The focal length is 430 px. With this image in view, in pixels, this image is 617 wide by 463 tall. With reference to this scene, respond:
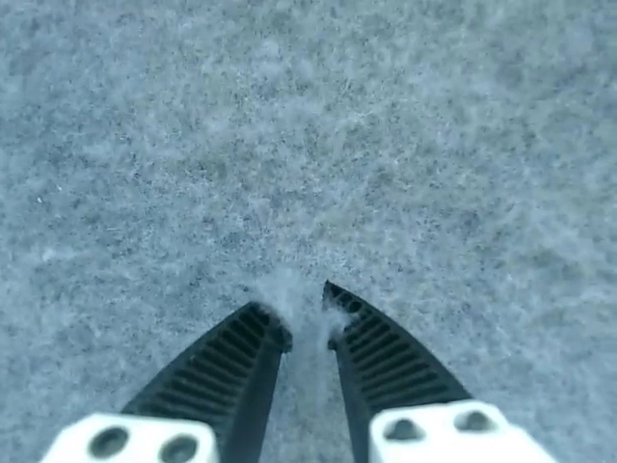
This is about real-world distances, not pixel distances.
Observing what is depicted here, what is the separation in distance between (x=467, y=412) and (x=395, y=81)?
98mm

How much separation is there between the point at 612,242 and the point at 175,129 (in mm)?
136

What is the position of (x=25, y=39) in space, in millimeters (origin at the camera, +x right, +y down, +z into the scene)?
(-101, -68, 155)

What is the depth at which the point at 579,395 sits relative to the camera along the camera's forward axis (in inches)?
4.75

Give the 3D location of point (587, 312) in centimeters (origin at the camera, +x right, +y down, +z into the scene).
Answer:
(7.8, 2.3, 12.3)

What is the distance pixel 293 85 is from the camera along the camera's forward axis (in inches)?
5.48

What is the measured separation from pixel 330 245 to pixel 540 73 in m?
0.08

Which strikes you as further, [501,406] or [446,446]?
[501,406]

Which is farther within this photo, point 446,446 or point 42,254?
point 42,254

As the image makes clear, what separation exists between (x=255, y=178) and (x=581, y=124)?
98 mm

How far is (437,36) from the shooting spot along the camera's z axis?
135 millimetres

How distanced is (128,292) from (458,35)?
0.13m

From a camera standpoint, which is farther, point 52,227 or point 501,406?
point 52,227

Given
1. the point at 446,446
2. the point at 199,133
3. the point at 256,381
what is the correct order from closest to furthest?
the point at 446,446 → the point at 256,381 → the point at 199,133

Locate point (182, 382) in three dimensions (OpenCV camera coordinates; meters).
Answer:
(-0.026, 0.032, 0.091)

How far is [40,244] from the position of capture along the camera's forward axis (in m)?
0.15

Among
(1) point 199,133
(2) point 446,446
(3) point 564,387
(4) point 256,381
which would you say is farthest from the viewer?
(1) point 199,133

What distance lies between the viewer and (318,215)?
135 mm

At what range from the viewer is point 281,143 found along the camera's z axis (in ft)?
0.46

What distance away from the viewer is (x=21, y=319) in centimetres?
14.7

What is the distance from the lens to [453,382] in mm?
87

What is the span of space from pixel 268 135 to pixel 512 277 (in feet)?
0.28

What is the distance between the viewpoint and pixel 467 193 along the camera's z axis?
0.426 ft
